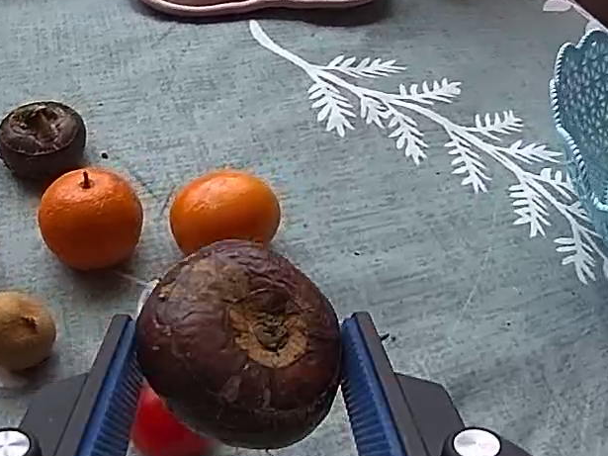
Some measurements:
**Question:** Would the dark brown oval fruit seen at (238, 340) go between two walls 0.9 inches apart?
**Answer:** No.

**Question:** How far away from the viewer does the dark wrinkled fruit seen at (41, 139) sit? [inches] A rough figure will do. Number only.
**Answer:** 10

